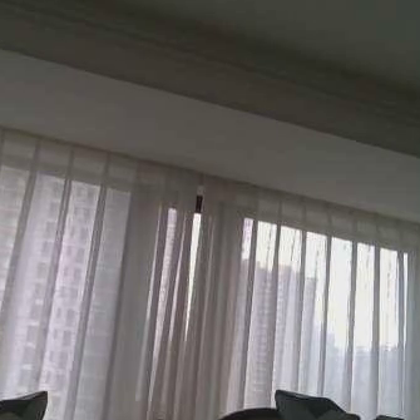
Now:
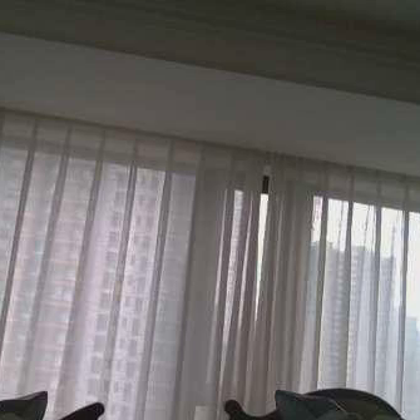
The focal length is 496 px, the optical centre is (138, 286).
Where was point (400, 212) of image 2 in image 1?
[323, 237]
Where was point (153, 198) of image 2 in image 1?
[87, 211]
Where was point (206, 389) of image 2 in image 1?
[135, 406]
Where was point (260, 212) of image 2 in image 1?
[192, 230]
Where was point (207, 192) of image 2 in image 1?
[141, 208]
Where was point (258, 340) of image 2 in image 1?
[188, 357]
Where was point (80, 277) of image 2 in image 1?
[10, 287]
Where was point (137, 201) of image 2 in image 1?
[71, 212]
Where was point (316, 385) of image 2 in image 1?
[242, 405]
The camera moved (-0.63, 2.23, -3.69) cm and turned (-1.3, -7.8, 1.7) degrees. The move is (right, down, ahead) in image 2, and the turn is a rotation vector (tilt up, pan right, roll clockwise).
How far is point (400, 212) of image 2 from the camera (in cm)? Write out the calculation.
In image 1: (323, 237)
Lens distortion: small
Corrected for the turn = (323, 237) rotated by (1.3, 7.8, -1.7) degrees = (403, 215)
Disparity in x = 403 − 400 = 3 px, too small to triangulate
Depth ≈ 290.5 cm
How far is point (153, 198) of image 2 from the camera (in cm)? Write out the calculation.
In image 1: (87, 211)
Lens distortion: small
Corrected for the turn = (87, 211) rotated by (1.3, 7.8, -1.7) degrees = (152, 200)
Disparity in y = 200 − 198 = 2 px, too small to triangulate
Depth ≈ 274.4 cm
